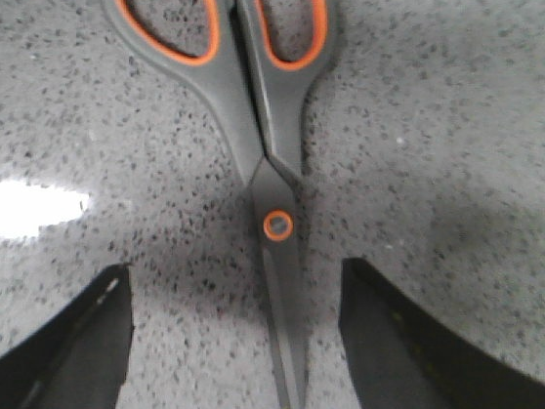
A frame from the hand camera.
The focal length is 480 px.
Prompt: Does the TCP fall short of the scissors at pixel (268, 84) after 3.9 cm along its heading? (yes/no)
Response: Yes.

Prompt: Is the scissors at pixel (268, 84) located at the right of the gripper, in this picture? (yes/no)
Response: Yes.

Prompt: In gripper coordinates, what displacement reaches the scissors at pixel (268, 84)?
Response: Right by 1.1 cm, up by 3.9 cm, forward by 6.8 cm.

